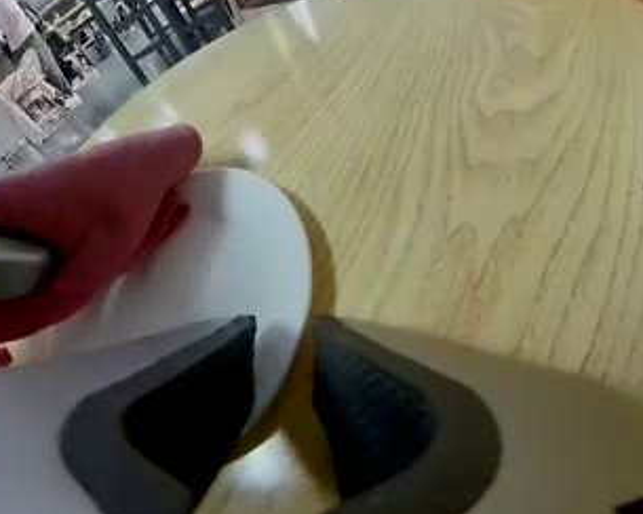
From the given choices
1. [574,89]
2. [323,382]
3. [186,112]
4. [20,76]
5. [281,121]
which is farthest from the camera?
[20,76]

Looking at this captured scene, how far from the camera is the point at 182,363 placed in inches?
3.03

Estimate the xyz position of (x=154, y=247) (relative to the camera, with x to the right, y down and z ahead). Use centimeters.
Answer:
(-9.4, -0.2, 16.9)

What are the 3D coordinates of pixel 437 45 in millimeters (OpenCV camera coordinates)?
(86, -141, 183)

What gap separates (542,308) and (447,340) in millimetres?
34

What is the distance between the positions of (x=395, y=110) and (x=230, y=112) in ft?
0.437

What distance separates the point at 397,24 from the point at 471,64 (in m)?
0.090

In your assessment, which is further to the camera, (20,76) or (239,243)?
(20,76)

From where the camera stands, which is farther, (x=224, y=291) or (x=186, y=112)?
(x=186, y=112)

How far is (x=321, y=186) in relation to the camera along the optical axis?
0.161 metres

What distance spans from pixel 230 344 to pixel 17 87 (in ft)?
11.146

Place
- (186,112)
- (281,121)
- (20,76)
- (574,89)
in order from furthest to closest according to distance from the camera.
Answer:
1. (20,76)
2. (186,112)
3. (281,121)
4. (574,89)

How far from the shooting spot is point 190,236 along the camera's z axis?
6.14 inches

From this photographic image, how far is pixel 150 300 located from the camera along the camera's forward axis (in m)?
0.149

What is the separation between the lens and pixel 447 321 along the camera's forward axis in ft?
0.374

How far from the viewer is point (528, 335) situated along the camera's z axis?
10.2 cm

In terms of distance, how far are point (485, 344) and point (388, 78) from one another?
0.536 feet

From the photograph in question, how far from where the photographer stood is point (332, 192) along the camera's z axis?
6.16 inches

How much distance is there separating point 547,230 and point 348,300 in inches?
3.21

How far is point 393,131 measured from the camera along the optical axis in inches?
6.36

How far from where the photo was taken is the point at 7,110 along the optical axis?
1.736 meters

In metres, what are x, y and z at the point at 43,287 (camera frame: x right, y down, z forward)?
(-0.125, 0.023, 0.119)
